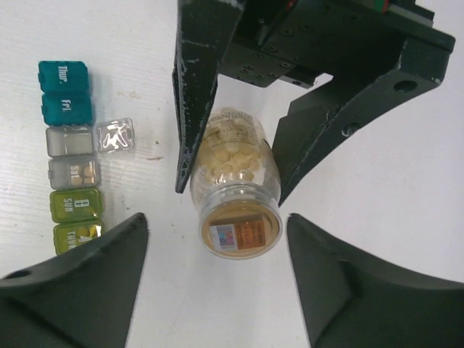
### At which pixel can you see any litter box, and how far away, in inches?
I can't see the litter box here.

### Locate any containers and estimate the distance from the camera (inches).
(71, 159), 10in

